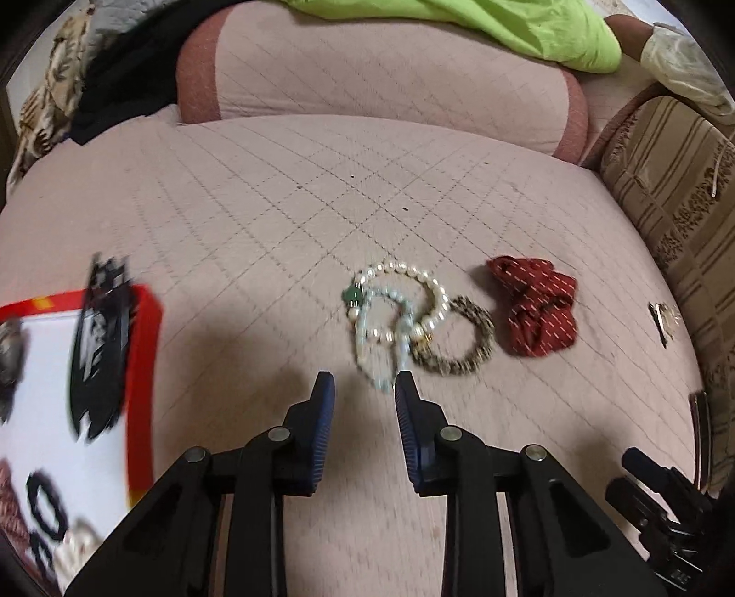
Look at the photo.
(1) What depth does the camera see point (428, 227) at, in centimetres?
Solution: approximately 22.9cm
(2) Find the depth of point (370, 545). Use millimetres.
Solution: approximately 112mm
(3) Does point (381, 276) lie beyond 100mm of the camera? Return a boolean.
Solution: true
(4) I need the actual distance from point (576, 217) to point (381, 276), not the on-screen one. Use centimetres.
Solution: approximately 30.3cm
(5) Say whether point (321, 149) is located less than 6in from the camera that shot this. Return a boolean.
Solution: false
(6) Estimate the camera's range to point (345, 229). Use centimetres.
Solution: approximately 21.5cm
